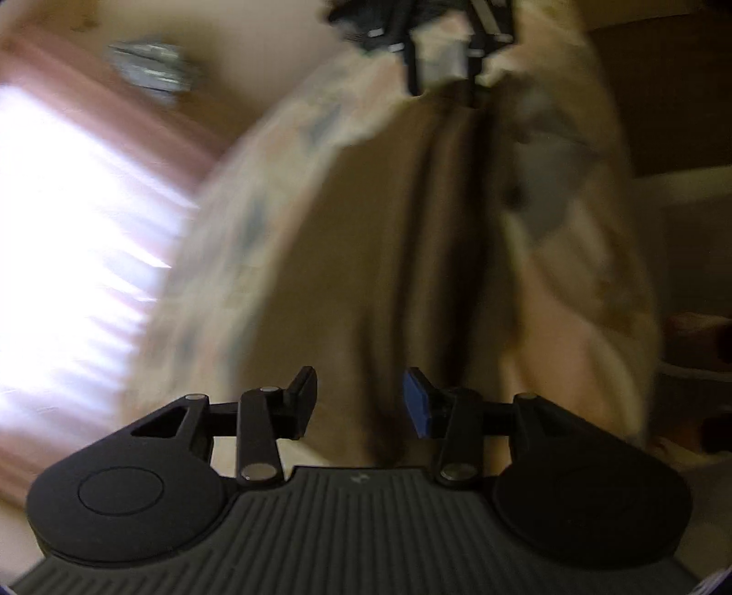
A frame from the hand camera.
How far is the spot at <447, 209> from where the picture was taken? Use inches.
9.3
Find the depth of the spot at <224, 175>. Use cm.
110.8
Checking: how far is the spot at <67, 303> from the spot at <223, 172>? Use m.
1.251
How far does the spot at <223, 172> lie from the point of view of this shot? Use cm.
117.9
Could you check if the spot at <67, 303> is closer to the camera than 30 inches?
No.
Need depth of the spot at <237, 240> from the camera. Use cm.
64.8
